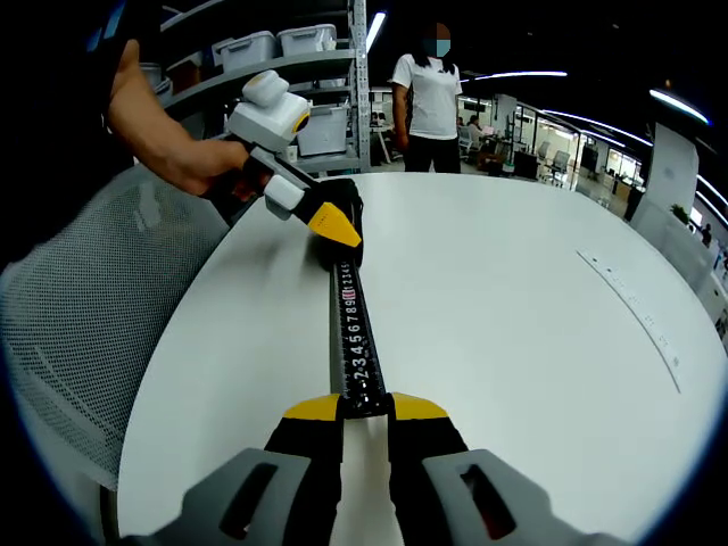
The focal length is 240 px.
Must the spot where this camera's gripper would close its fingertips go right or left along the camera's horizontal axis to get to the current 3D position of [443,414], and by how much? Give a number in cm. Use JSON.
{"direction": "right", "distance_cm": 2.5}

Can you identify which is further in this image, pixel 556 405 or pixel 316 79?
pixel 316 79

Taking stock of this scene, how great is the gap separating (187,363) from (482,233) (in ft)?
1.309

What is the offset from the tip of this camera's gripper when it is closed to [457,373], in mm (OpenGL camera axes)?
(61, -7, -33)

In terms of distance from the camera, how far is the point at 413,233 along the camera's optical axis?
32.4 cm

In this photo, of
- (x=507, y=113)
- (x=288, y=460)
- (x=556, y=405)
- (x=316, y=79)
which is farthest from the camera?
(x=507, y=113)

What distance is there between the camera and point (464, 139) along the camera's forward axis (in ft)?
13.291

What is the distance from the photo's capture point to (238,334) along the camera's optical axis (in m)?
0.190

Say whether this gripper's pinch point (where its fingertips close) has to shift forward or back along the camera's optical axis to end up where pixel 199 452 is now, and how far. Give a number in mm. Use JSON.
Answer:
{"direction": "back", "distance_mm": 23}

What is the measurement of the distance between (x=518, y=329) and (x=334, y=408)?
0.179 metres

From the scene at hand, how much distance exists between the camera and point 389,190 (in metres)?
0.481

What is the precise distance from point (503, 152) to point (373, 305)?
506.8 cm

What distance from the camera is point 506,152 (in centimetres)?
370.1

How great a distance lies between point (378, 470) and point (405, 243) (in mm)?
254

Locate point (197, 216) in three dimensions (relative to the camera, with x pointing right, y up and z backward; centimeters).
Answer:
(-28.1, 10.5, -31.2)

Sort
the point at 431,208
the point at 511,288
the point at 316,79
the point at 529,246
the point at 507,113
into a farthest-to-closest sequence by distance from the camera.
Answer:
the point at 507,113 → the point at 316,79 → the point at 431,208 → the point at 529,246 → the point at 511,288

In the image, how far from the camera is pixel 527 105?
370.1 cm

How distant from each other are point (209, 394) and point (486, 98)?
6809mm

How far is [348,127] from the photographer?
107.0cm

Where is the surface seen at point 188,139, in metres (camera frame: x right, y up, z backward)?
(-0.198, 0.155, -0.174)

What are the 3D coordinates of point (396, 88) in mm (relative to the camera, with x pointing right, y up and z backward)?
(153, 1065, -1013)

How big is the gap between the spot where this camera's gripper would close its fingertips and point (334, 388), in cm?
4.0

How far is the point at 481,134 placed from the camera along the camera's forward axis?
12.882 ft

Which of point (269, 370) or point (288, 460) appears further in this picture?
point (269, 370)

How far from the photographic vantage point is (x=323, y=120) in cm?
99.5

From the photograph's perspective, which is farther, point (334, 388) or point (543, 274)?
point (543, 274)

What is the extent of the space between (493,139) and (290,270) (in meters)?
5.242
